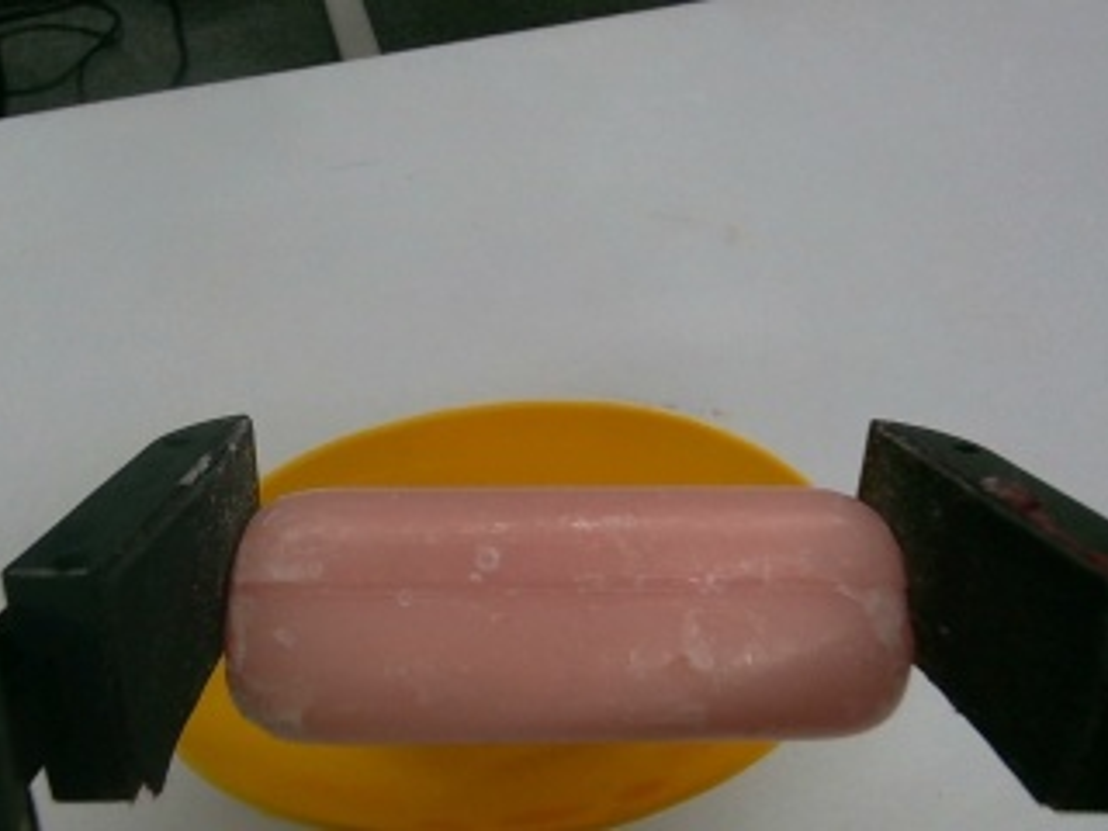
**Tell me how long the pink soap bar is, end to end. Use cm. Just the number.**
7.2

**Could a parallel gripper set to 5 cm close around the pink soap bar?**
yes

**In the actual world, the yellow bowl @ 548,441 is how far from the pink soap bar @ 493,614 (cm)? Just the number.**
7.9

